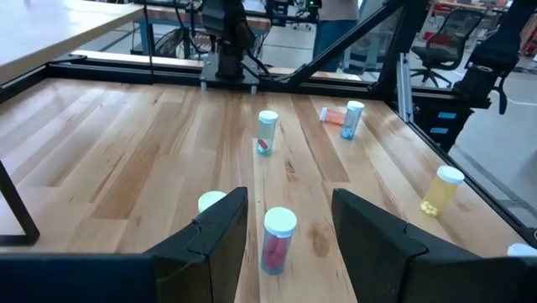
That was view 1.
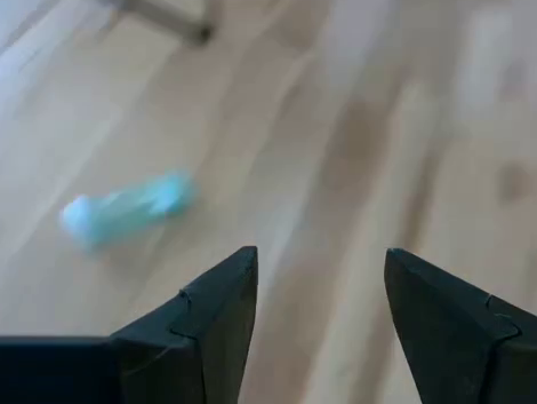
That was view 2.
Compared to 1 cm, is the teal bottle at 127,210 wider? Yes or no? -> yes
